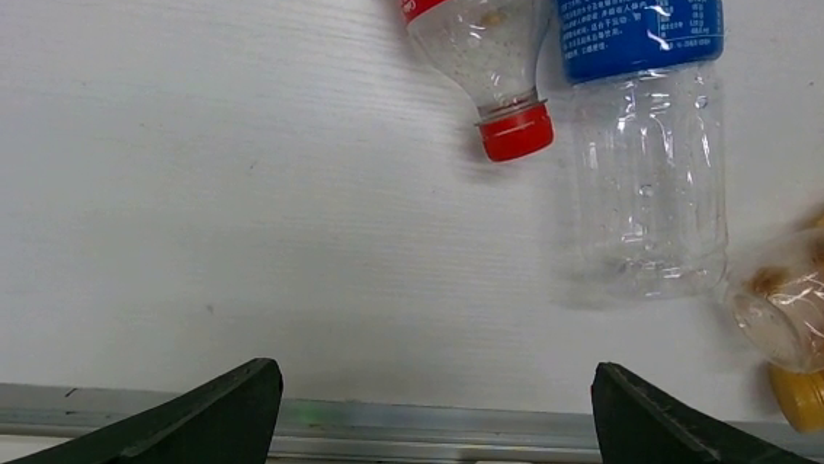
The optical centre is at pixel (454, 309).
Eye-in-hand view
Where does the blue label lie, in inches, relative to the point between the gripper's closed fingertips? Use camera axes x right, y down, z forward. 2.8, -4.9, 2.2
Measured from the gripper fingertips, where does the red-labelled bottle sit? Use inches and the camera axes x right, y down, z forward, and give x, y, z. 0.5, -4.9, 2.1
